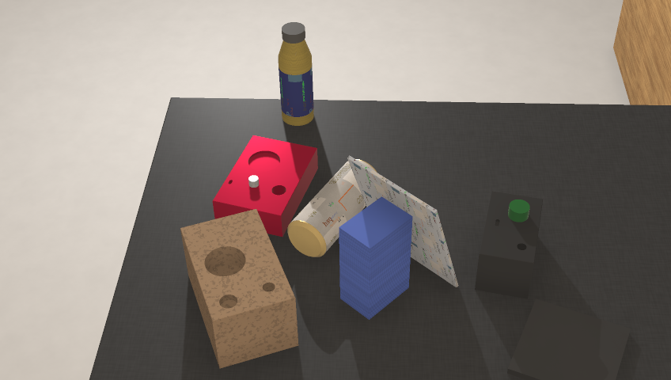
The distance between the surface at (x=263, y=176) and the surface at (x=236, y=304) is 244mm.
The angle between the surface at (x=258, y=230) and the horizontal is 0°.
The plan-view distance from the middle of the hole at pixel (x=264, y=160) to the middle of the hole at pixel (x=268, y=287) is 249mm.
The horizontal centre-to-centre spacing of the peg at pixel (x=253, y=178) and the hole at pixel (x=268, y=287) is 207mm.
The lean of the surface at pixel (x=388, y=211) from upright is 90°.
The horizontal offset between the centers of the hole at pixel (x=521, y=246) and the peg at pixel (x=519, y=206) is 50mm.
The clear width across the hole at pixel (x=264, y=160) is 40mm.
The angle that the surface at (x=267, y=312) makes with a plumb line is 0°.
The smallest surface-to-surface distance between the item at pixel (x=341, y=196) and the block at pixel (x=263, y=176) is 15mm.
